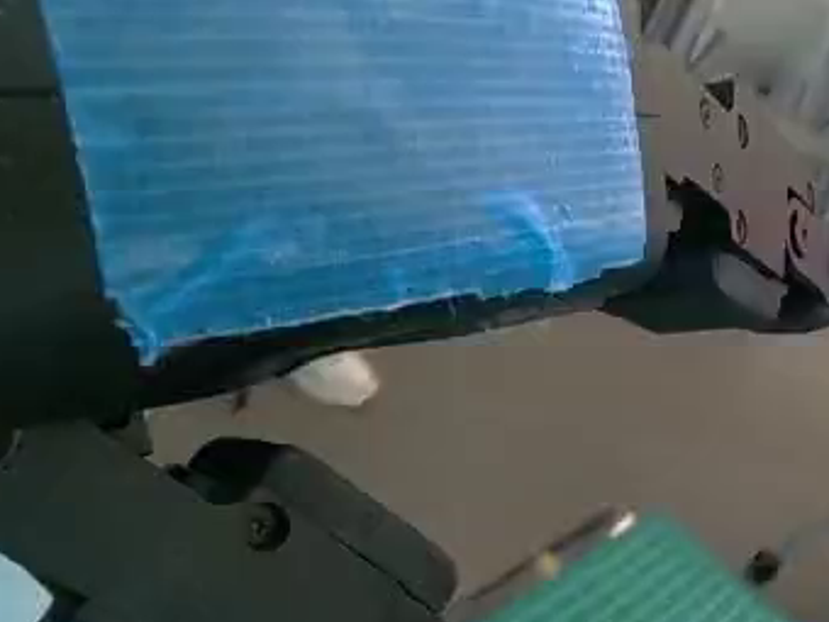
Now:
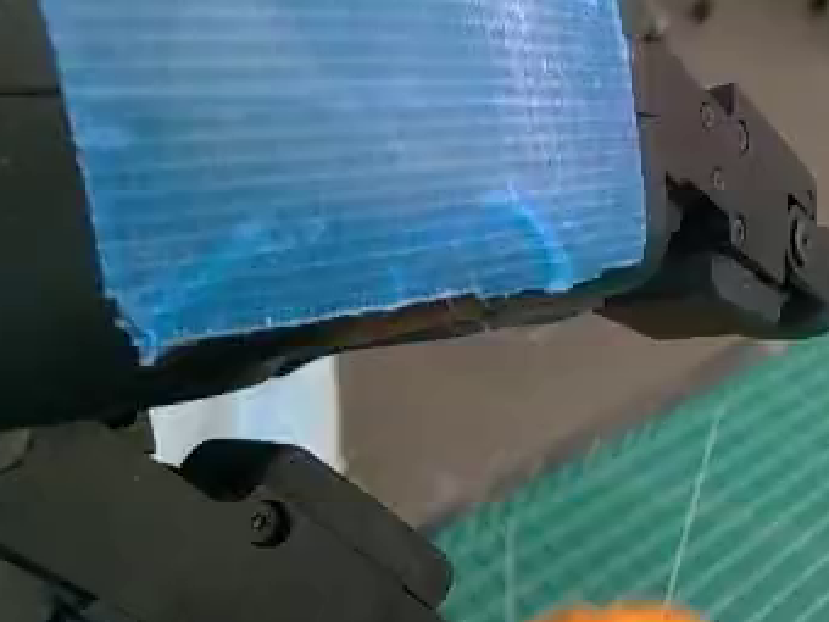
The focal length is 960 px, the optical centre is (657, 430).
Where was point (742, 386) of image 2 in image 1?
[514, 614]
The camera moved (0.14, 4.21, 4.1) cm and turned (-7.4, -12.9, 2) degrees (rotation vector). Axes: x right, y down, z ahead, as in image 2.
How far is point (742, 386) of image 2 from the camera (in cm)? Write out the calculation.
Same point in image 1: (514, 614)
Lens distortion: small
With the camera's turn undone = (514, 614) rotated by (7.4, 12.9, -2) degrees = (736, 488)
Parallax in y = 488 - 386 = 102 px
Pixels from centre = 488 - 430 = 58 px
Depth = (focal length * move down - pixels from centre * move ahead) / parallax = (960 * 4.21 - 58 * 4.1) / 102 = (4041.6 - 237.8) / 102 = 3803.8 / 102 = 37.3 cm
